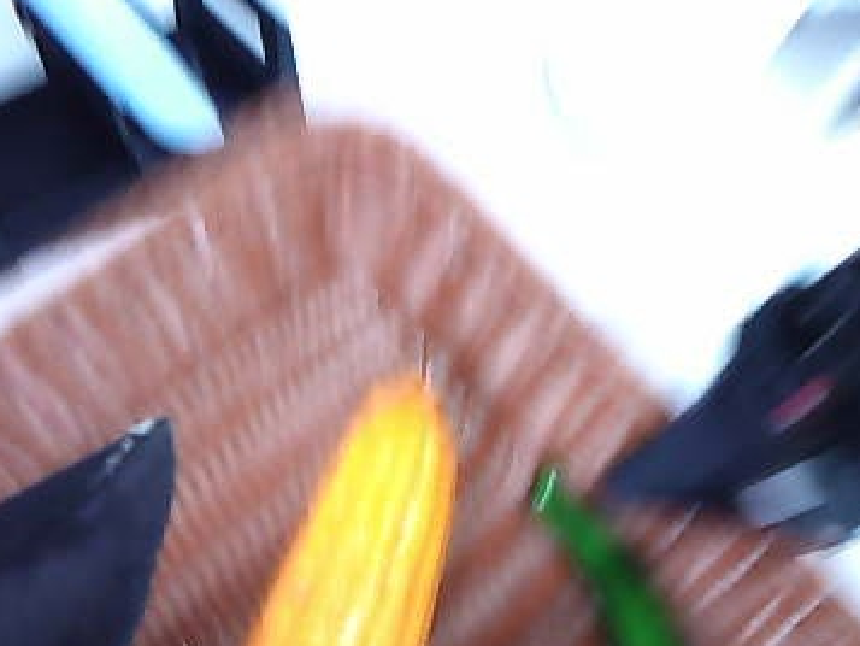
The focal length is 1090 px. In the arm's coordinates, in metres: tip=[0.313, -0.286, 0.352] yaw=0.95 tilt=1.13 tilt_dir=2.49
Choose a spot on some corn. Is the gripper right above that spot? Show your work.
Corn: at (336, 603)
Spot straight below the gripper: below the picture
Gap right in the picture ≈ -0.048 m
Gap up in the picture ≈ 0.060 m
Picture right, in the arm's axes = (cos(yaw), sin(yaw)) = (cos(0.95), sin(0.95)) = (0.582, 0.813)
Picture up, in the arm's axes = (-sin(yaw), cos(yaw)) = (-0.813, 0.582)
Move = gap right × picture right + gap up × picture up = -0.048 × (0.582, 0.813) + 0.060 × (-0.813, 0.582) = (-0.077, -0.004) m
Goal = tip + move = (0.313, -0.286) + (-0.077, -0.004) = (0.236, -0.290) m
Distance to move = √((-0.077)² + (-0.004)²) = 0.077 m
Lined up (within 0.02 m)? 0.077 ≥ 0.02, so no
